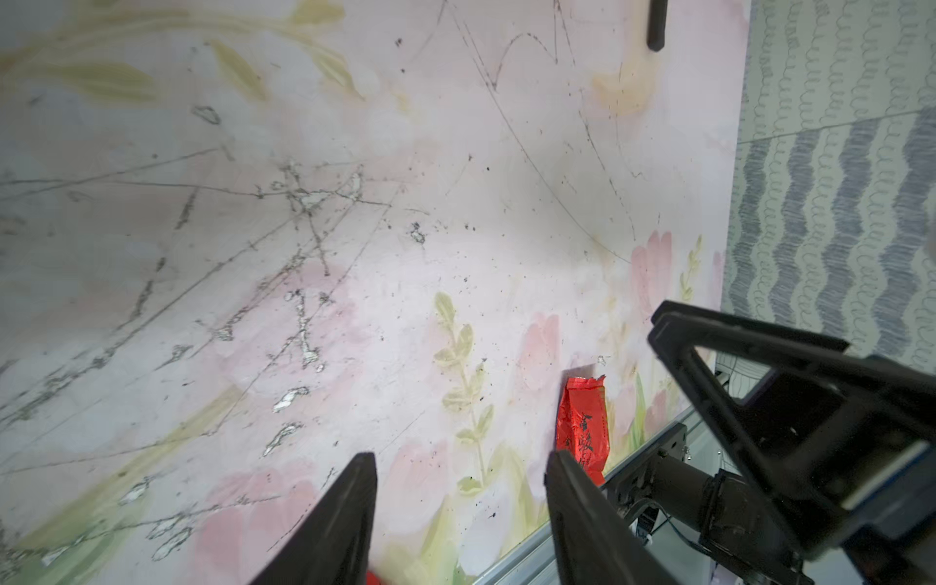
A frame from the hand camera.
- How far ahead of the fingertips, along the gripper's axis, is the red tea bag seen at <583, 417>? In cm, please. Format: JSON
- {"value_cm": 15.5}
- How far to the left or right of where the gripper is pointing is the red tea bag seen at <583, 417>? In cm, please. Format: JSON Positive means right.
- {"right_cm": 11.2}
